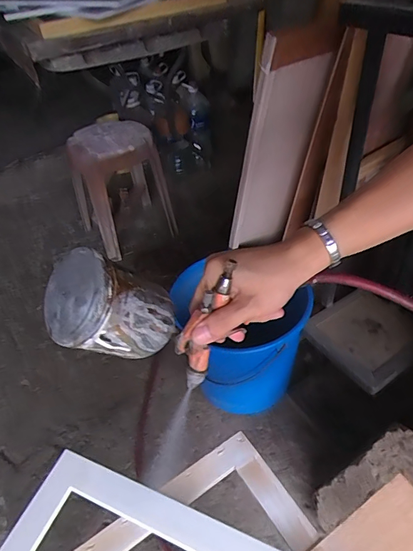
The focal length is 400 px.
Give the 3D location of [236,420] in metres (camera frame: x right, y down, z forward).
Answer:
(0.084, 0.401, 1.094)

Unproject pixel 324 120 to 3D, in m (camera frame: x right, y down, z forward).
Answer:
(0.243, -0.319, 0.814)

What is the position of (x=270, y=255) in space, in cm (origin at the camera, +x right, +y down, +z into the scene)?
(5.8, -1.8, 36.2)

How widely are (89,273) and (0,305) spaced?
1.419m

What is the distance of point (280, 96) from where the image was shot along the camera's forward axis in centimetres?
74.5

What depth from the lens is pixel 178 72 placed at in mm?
2041

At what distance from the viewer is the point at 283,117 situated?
0.799 meters

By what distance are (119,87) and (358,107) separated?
216.7 cm

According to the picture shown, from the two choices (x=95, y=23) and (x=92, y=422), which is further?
(x=95, y=23)

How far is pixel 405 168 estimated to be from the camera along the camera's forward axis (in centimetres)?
36.0

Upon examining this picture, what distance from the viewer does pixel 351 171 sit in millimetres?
701

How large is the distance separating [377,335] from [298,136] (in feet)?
1.566

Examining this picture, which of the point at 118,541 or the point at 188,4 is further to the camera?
the point at 188,4

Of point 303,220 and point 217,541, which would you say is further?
point 303,220

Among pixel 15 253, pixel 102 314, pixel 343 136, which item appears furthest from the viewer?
pixel 15 253

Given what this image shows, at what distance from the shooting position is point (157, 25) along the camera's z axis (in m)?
1.478

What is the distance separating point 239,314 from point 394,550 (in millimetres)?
352

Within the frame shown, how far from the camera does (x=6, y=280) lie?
162.5 cm

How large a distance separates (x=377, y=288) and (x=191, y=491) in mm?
357

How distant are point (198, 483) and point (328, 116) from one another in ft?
2.337

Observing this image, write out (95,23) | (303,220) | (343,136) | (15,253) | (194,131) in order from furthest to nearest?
(194,131), (15,253), (95,23), (303,220), (343,136)

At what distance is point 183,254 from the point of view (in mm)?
1692

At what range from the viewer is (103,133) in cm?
152.4
